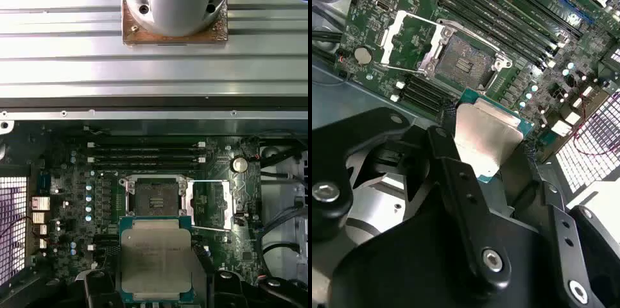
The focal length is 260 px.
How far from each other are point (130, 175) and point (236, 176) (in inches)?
5.70

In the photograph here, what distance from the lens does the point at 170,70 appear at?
0.384m

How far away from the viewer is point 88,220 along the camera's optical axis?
0.341 m

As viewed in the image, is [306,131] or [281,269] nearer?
[306,131]

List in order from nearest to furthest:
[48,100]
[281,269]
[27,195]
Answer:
[48,100] → [27,195] → [281,269]

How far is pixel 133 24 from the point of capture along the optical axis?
377 millimetres

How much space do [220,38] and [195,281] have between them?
1.139ft

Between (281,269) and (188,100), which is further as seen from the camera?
(281,269)

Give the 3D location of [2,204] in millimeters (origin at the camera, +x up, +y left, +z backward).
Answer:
(-52, 157, -254)

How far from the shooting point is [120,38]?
387 mm

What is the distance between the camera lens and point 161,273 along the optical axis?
0.152 meters

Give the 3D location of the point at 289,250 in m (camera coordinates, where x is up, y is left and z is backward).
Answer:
(-0.134, -0.189, -0.361)

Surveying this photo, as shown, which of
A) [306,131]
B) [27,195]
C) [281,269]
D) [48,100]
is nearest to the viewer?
[48,100]

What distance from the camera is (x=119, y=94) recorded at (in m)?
0.377

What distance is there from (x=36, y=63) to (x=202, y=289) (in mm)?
386

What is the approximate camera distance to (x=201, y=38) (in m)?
0.378

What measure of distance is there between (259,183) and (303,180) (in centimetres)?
6.0

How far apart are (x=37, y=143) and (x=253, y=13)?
36.5 cm

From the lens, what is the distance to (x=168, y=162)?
13.81 inches

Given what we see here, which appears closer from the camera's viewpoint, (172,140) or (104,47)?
(172,140)

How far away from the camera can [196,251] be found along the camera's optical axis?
0.147 m

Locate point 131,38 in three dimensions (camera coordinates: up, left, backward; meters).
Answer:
(0.171, 0.034, -0.377)

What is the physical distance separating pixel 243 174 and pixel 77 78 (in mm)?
278
